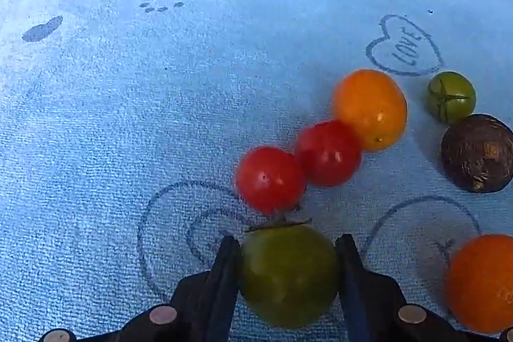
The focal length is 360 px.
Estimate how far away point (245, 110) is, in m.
0.184
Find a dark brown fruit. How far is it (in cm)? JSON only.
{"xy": [479, 152], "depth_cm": 15.4}
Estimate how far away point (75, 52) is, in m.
0.203
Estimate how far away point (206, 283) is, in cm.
9.3
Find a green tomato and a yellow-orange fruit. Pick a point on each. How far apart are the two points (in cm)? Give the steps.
Green tomato: pixel (288, 276), depth ≈ 9.9 cm
Yellow-orange fruit: pixel (371, 109), depth ≈ 15.9 cm
Offset in the image plane ≈ 6.6 cm
Depth offset = 15.9 - 9.9 = 6.0 cm
Total distance = √(offset in the image plane² + depth offset²) = √(6.6² + 6.0²) = 8.9 cm
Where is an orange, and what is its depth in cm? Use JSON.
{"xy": [490, 282], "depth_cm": 10.6}
